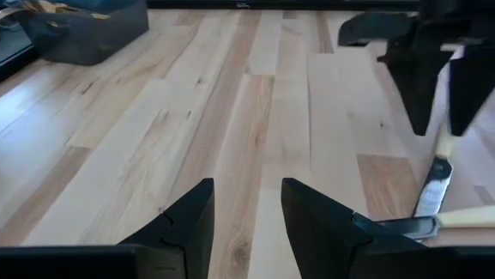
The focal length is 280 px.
Q1. Which direction, left or right, aligns the end effector with the silver blade located at [432, 194]?
A1. Right

Q2. Which one is less far from the gripper tips: the knife located at [419, 228] or the dark grey bin located at [76, 39]?
A2. The knife

Q3. If we only count the gripper's forward direction, how far is the silver blade located at [432, 194] from the fingertips? Report lengths in centimetres. Round it. Don't use digits.
A3. Ten centimetres

